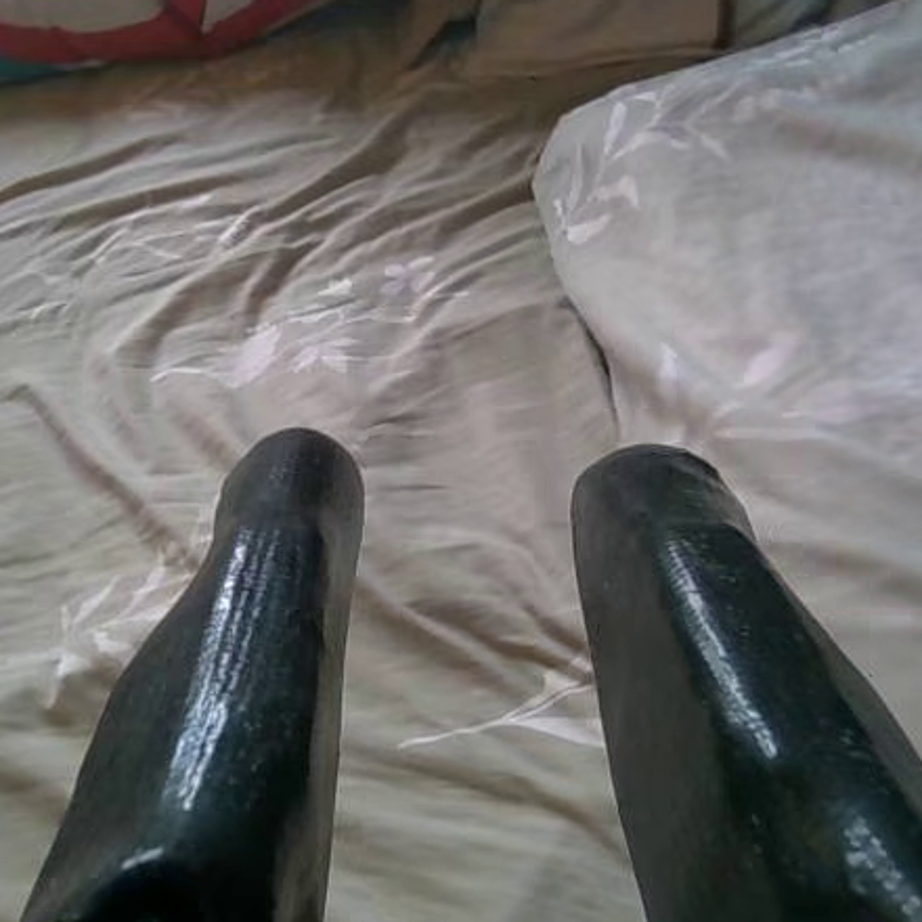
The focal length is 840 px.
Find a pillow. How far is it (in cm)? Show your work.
Position in the image: (571, 3)
Opposite edges: (483, 7), (826, 7)
Size in pixels = 826 - 483 = 343 px
True size ≈ 28.0 cm
Distance = focal length · true size / size in pixels = 840 · 28.0 / 343 = 68.6 cm
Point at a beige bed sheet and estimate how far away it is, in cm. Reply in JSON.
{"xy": [26, 311], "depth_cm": 71.1}
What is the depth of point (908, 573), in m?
0.31
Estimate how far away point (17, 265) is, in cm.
75.0
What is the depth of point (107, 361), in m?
0.65
